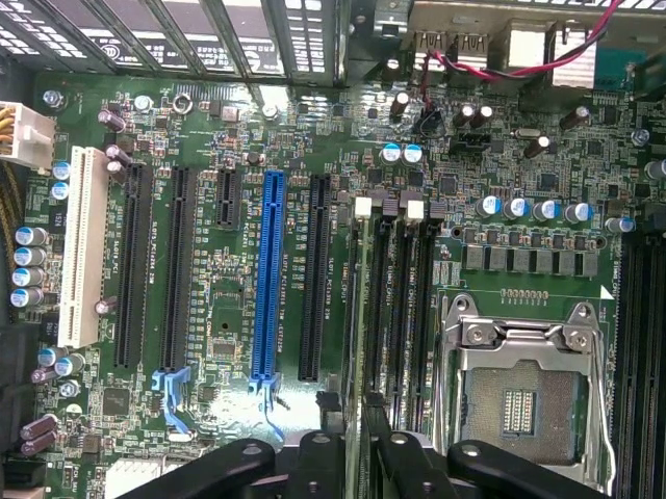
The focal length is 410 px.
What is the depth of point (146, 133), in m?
0.19
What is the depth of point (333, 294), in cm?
18.5
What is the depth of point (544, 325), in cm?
18.2
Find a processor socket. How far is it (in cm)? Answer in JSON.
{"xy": [520, 399], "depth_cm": 18.2}
